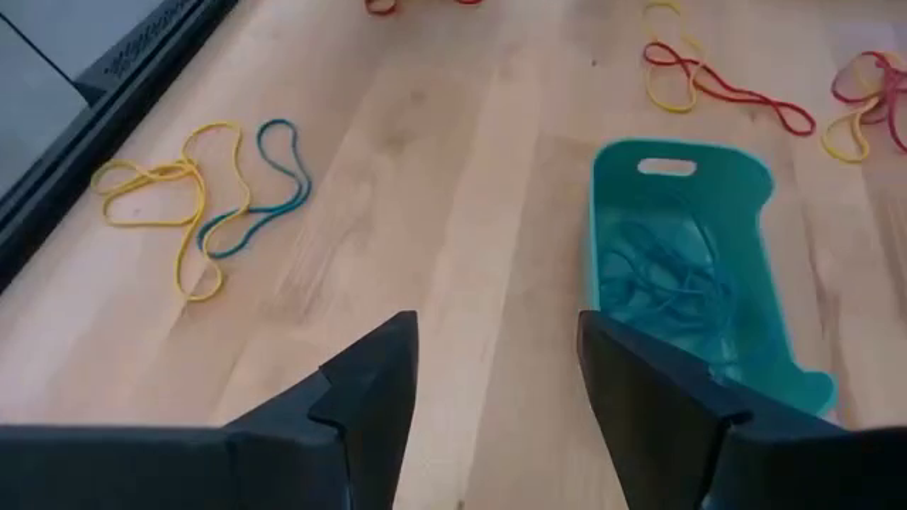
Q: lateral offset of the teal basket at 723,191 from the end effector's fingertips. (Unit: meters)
Right 0.151 meters
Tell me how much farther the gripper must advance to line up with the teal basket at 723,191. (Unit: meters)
0.179 meters
